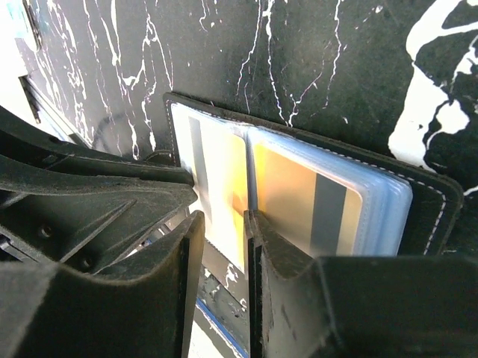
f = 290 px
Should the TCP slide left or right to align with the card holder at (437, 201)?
I'm going with right.
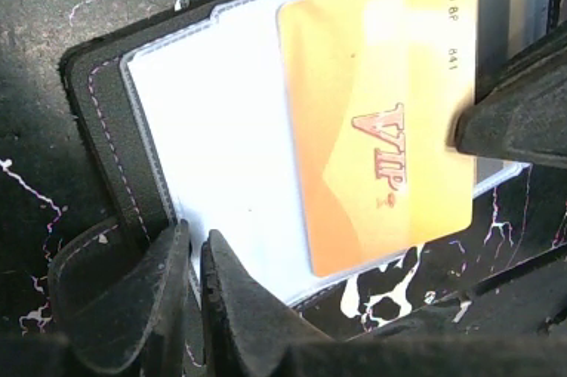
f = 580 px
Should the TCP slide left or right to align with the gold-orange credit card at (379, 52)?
I'm going with right.
